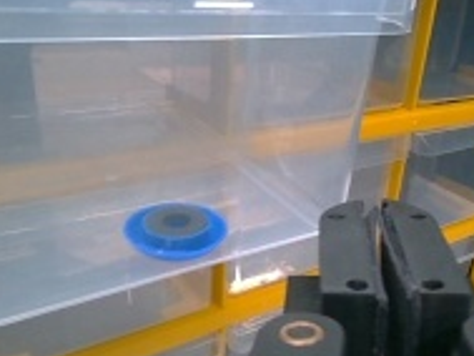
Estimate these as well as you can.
Prompt: Estimate the camera's range to the spot at (417, 101). Round it. Reply in plain English.
Response: The spot at (417, 101) is at a depth of 0.31 meters.

Prompt: Kindly provide the distance between the spot at (417, 101) and the spot at (447, 299). Round it. Reply in plain English.
Response: The direct distance between the spot at (417, 101) and the spot at (447, 299) works out to 0.25 meters.

Prompt: From this vantage point, how far off is the spot at (51, 144)? Round it. Reply in plain English.
Response: The camera is separated from the spot at (51, 144) by 0.12 meters.

Prompt: Camera distance of the spot at (284, 43)? Round it. Reply in plain English.
Response: The distance from the camera to the spot at (284, 43) is 0.13 meters.

Prompt: So which is further, the spot at (447, 299) or the spot at (249, 119)? Reply in plain English.
Response: In terms of distance to the camera, between the spot at (447, 299) and the spot at (249, 119) the larger belongs to the spot at (249, 119).

Prompt: Between the spot at (38, 282) and the spot at (284, 43), what's the distance? Round it. Reply in plain English.
Response: Taking depth into account, the spot at (38, 282) and the spot at (284, 43) are 0.08 meters apart.

Prompt: How far from the camera would you say the spot at (38, 282) is? Round it. Reply in plain English.
Response: From the viewpoint of this photo, the spot at (38, 282) is 0.13 meters away.

